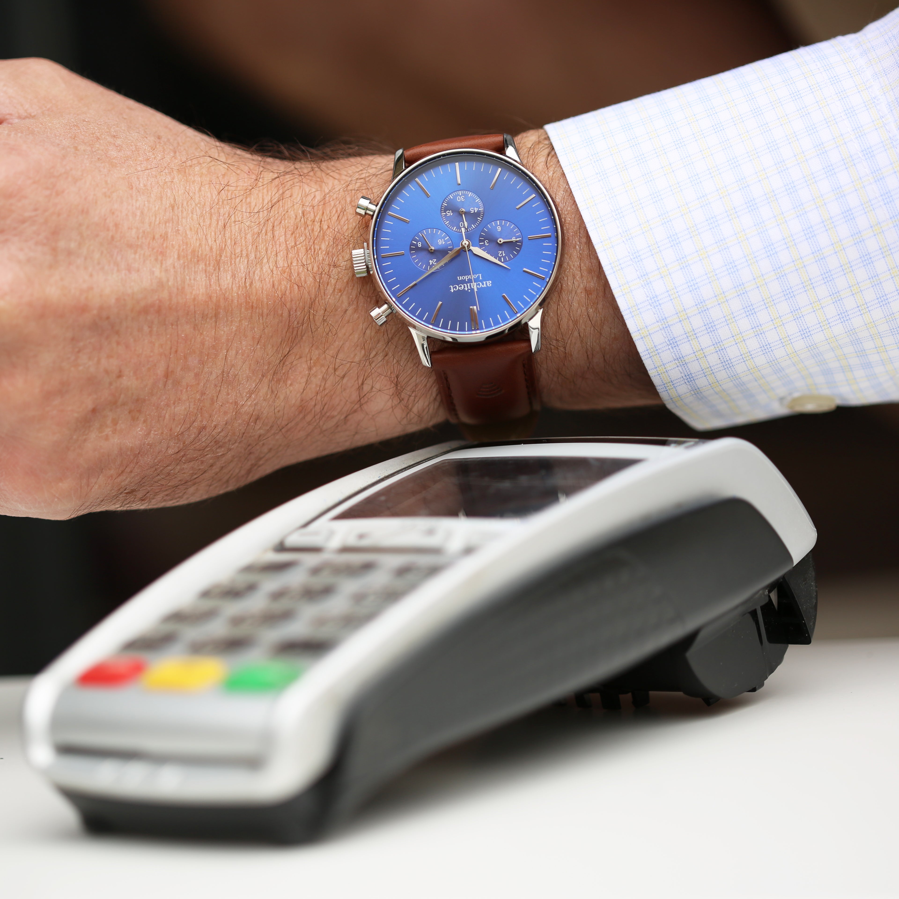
Input: Would you say the terminal keypad near column 281, row 612 or point column 896, row 127 is farther from the camera?
Output: point column 896, row 127
Input: How much is the distance from the terminal keypad near column 281, row 612 to the card payment terminal near column 423, row 627 (m)? A rough figure will do.
Output: 0.03 metres
Input: depth of the card payment terminal near column 423, row 627
(in m) A rough figure will do.
Output: 0.20 metres
Input: depth of point column 333, row 700
(in m) A rough figure will do.
Output: 0.19 metres
Input: What's the depth to point column 81, row 656 (m)? A rough figure will do.
Output: 0.21 metres
